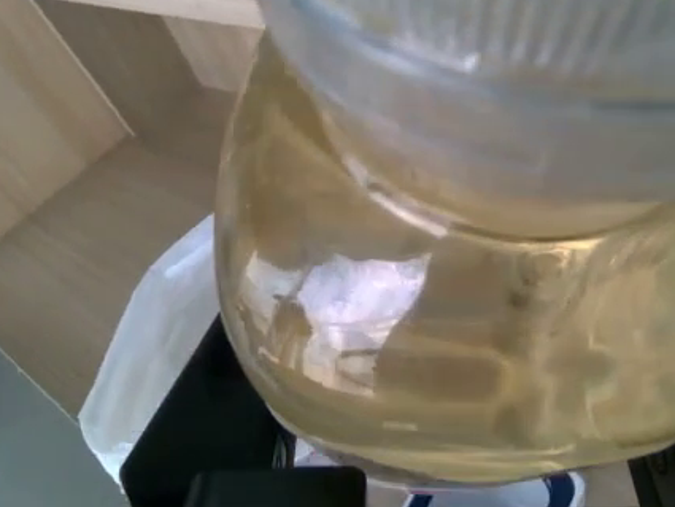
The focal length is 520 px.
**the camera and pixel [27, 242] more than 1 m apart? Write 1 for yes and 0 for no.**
0

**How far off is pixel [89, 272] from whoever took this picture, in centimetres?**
Looks like 68.5 cm.

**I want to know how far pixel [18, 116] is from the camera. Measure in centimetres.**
Maybe 74.1 cm.

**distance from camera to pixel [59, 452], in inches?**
Its depth is about 52.7 in.

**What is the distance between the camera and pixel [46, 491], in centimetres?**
The camera is 128.1 cm from pixel [46, 491].

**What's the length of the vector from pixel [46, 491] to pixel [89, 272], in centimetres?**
That's roughly 87.1 cm.

